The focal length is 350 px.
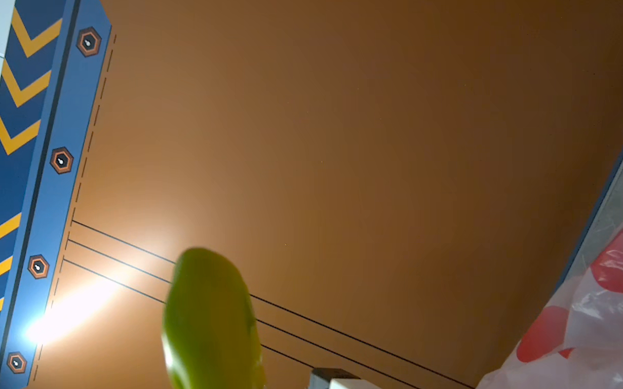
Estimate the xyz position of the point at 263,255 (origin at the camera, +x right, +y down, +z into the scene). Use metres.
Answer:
(-0.086, 0.096, 0.573)

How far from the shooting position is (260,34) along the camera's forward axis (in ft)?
1.819

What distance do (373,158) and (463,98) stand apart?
0.492 ft

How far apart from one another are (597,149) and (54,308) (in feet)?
3.017

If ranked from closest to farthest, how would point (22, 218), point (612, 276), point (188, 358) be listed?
point (188, 358)
point (612, 276)
point (22, 218)

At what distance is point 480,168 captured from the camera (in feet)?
1.896

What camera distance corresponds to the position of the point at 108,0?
0.542 metres

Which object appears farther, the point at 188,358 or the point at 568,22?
the point at 568,22

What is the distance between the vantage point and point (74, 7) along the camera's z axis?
21.26 inches

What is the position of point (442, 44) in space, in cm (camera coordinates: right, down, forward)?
(18.4, -20.4, 56.7)

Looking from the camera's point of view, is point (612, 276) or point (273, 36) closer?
point (612, 276)

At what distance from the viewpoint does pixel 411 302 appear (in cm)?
58.6

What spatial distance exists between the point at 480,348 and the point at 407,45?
454 mm

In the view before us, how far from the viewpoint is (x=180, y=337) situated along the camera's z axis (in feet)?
0.193

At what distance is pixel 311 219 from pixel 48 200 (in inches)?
18.74

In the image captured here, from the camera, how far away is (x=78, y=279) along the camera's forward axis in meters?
0.566

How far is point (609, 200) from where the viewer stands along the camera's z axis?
0.508 metres

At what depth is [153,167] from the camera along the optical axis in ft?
1.834

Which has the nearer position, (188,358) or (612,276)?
(188,358)

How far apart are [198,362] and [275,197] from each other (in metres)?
0.512

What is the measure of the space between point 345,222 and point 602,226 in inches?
12.27

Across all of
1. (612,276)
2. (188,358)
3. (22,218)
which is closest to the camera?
(188,358)

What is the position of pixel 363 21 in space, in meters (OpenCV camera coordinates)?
(0.070, -0.243, 0.560)
